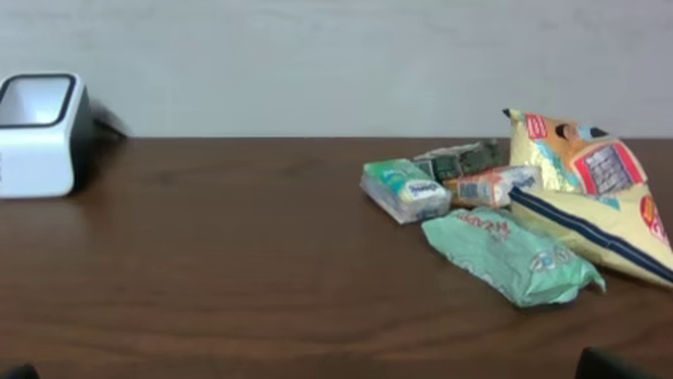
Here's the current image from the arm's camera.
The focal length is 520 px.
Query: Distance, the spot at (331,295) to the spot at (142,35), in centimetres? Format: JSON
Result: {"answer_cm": 36.7}
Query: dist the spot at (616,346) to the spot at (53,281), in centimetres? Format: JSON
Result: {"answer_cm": 39.6}
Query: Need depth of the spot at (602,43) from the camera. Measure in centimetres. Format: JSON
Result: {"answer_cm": 60.0}
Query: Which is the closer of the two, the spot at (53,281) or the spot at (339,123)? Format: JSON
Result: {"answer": "spot at (53,281)"}
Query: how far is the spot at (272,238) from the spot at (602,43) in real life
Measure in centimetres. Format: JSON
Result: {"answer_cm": 43.5}
